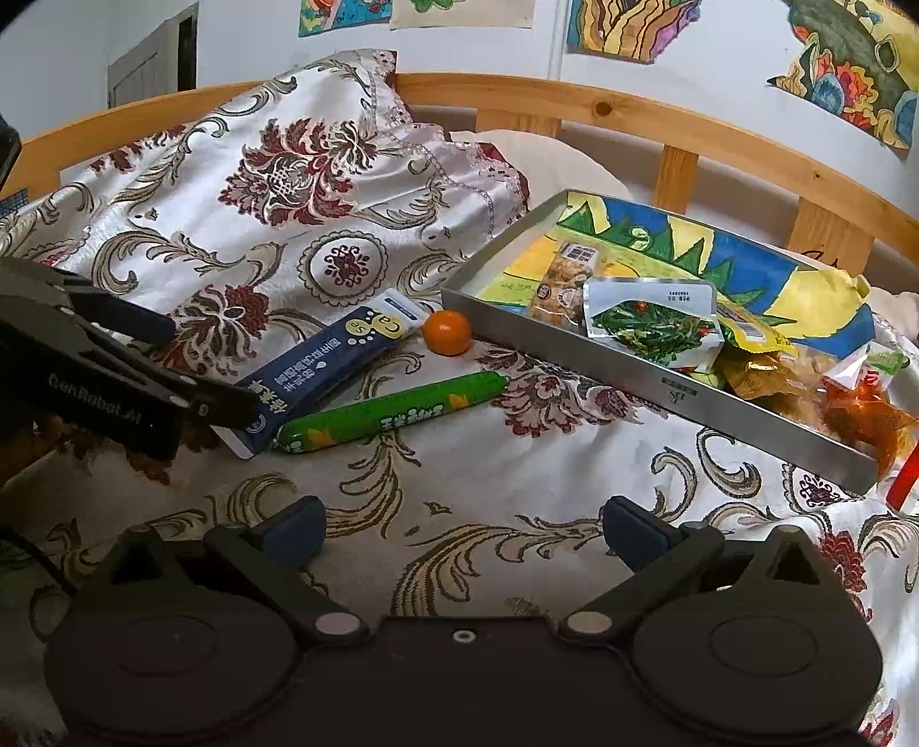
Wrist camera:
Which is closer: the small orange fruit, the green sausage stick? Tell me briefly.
That's the green sausage stick.
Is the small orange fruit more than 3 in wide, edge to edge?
Nope
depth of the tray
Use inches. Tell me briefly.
It's roughly 7.7 in from the lens.
